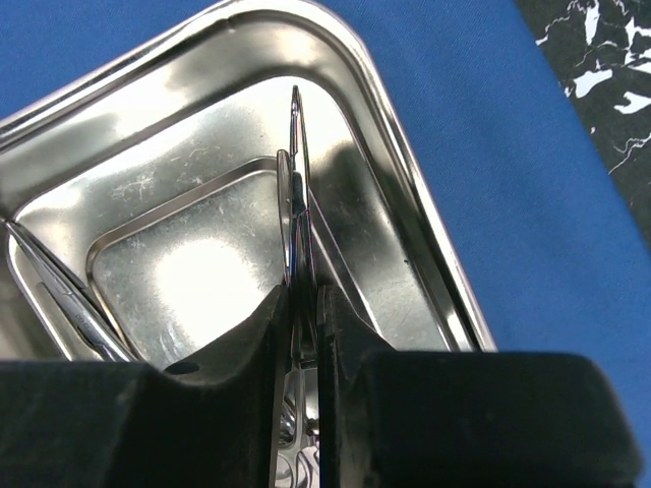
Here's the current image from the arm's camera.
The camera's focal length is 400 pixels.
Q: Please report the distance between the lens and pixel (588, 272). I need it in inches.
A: About 5.9 in.
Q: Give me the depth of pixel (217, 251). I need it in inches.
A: About 6.0 in.
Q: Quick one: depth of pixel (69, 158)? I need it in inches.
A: About 5.3 in.
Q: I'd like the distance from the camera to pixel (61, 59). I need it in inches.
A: About 5.6 in.
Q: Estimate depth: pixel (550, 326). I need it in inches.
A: About 6.1 in.
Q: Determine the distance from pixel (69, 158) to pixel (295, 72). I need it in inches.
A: About 3.2 in.
